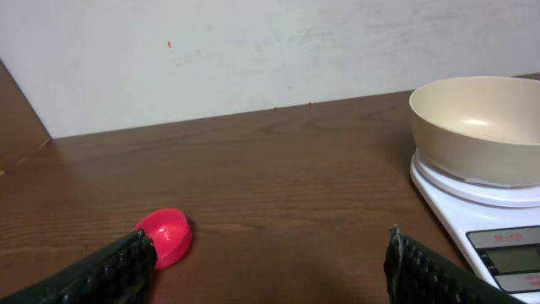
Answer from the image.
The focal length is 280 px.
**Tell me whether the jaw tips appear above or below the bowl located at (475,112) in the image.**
Below.

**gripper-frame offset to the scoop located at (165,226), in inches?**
4.7 in to the left, 5.5 in down, 6.6 in forward.

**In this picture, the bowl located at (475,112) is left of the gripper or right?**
Right.

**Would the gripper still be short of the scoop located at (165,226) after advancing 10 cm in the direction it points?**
Yes.

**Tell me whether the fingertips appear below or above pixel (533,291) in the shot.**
Above.

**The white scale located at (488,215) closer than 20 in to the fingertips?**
Yes.

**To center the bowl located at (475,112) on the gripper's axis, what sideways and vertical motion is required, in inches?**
10.3 in to the right, 1.4 in down.

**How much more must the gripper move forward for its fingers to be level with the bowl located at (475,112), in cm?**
26.8 cm.

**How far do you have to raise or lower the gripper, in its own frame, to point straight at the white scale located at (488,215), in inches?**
3.9 in down.

